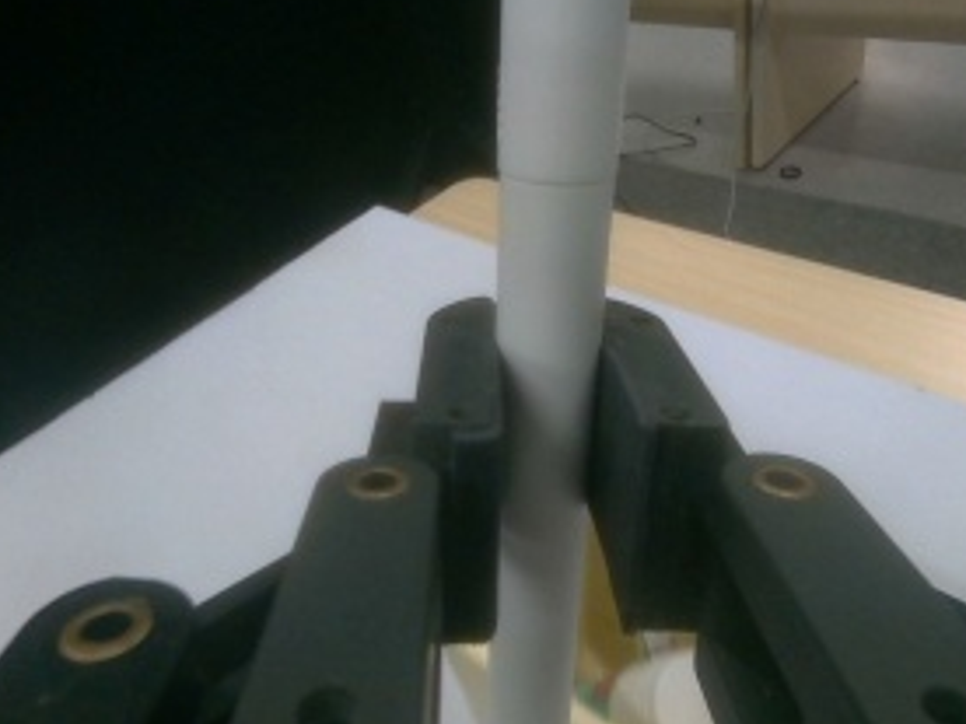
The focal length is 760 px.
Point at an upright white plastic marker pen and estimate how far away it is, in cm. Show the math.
Position in the image: (558, 239)
Opposite edges: (499, 304), (604, 310)
Size in pixels = sqrt((604 - 499)^2 + (310 - 304)^2) = 105 px
Physical size: about 1.2 cm
Distance = focal length * physical size / size in pixels = 760 * 1.2 / 105 = 8.7 cm
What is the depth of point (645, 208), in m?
1.75
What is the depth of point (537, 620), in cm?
10.3
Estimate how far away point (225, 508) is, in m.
0.38
